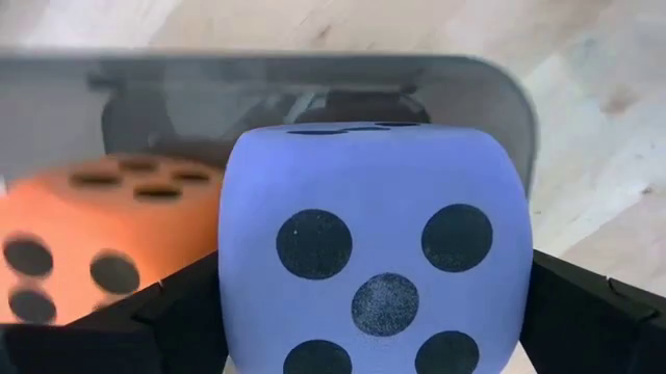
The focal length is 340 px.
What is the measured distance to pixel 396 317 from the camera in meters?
0.075

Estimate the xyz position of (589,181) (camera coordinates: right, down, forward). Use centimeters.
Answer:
(13.2, -0.5, 17.4)

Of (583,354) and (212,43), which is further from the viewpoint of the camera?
(212,43)

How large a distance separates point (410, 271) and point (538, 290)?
0.034m

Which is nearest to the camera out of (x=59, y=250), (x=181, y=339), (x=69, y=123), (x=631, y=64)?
(x=181, y=339)

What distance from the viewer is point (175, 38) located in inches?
6.41

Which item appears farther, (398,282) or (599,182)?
(599,182)

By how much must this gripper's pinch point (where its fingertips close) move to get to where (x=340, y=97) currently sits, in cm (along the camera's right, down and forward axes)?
(-0.8, -6.5, 5.7)

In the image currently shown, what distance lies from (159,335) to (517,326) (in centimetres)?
7.9

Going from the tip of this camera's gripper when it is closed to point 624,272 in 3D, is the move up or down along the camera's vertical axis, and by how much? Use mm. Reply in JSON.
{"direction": "down", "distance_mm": 28}

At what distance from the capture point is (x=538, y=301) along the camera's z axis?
0.266 ft

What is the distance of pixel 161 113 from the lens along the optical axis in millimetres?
175

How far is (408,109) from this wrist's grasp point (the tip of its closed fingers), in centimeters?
8.7

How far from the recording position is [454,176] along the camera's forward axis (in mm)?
72

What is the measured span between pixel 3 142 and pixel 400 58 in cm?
22.0

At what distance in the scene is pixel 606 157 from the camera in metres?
0.169

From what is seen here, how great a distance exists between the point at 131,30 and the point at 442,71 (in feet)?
0.500

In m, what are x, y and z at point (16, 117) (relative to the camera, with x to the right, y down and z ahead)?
(-0.173, -0.039, 0.181)

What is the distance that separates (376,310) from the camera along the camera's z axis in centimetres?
7.4

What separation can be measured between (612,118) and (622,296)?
0.138 metres

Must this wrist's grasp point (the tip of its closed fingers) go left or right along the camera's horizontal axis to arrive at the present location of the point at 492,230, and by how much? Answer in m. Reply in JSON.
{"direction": "right", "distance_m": 0.024}

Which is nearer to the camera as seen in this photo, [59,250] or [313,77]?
[59,250]

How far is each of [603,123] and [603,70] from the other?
25 mm

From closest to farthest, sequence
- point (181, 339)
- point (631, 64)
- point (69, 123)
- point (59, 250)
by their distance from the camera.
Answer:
point (181, 339)
point (59, 250)
point (631, 64)
point (69, 123)

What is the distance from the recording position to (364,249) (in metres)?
0.072

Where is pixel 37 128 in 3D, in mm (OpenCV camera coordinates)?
(-162, -34, 182)

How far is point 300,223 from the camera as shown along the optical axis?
0.070 m
